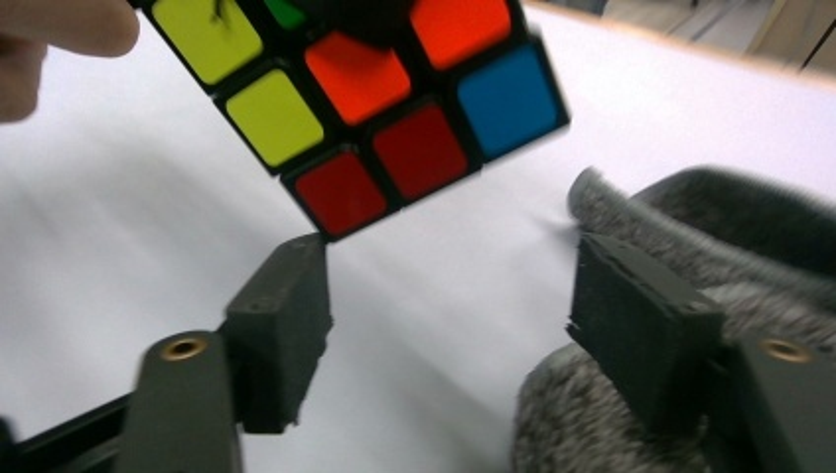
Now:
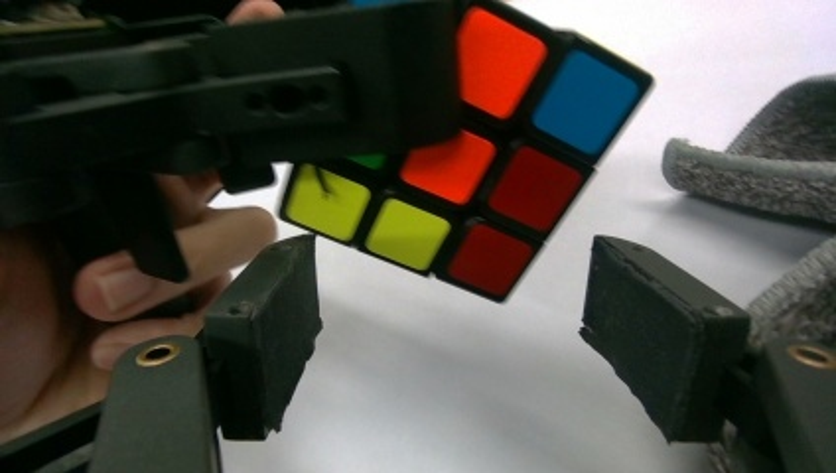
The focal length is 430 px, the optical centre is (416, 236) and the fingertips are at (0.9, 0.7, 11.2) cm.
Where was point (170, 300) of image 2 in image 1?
out of view
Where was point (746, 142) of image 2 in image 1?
[640, 202]
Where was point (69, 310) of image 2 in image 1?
out of view
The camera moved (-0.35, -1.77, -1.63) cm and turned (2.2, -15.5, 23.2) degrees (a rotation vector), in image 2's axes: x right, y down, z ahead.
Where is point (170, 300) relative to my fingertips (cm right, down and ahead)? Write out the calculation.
Same point in image 1: out of view, so can't triangulate
Depth ≈ 13.3 cm
Right of the camera = (x − centre x) × depth ÷ focal length = (170 − 416) × 13.3 ÷ 430 = -7.6 cm
Down from the camera = (y − centre y) × depth ÷ focal length = (300 − 236) × 13.3 ÷ 430 = 2.0 cm
Offset = (right, down, depth) − fingertips = (-7.6, 2.0, 13.3) − (0.9, 0.7, 11.2) = (-8.5, 1.3, 2.1) cm
Would closing now pinch that exact spot? no
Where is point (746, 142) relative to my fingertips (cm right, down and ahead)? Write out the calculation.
Same point in image 1: (640, 202)
Lens distortion: small
With the camera's turn undone = (640, 202) rotated by (-2.2, 15.5, -23.2) degrees = (773, 85)
Shift in y = 85 − 142 = -57 px
Pixels from centre = 85 − 236 = -151 px
Depth = (focal length × move down − pixels from centre × move ahead) ÷ shift = (430 × (-1.77) − (-151) × (-1.63)) ÷ (-57) = (-761.1 − 246.13) ÷ (-57) = -1007.23 ÷ (-57) = 17.7 cm
Right of the camera = (x − centre x) × depth ÷ focal length = (746 − 416) × 17.7 ÷ 430 = 13.6 cm
Down from the camera = (y − centre y) × depth ÷ focal length = (142 − 236) × 17.7 ÷ 430 = -3.9 cm
Offset = (right, down, depth) − fingertips = (13.6, -3.9, 17.7) − (0.9, 0.7, 11.2) = (12.7, -4.6, 6.5) cm
Would closing now pinch that exact spot? no
